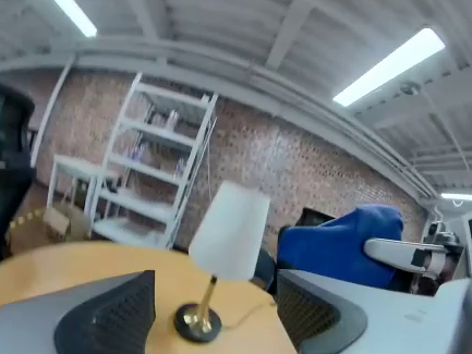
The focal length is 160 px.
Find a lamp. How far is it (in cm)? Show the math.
Location: (226, 244)
Endpoints: (190, 256), (253, 271)
Apparent size = sqrt((253 - 190)**2 + (271 - 256)**2) = 65 px
Actual size ~ 13.5 cm
Distance from the camera = focal length * actual size / apparent size = 160 * 13.5 / 65 = 33.2 cm
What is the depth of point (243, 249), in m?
0.310
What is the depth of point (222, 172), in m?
2.403
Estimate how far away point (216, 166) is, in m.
2.395
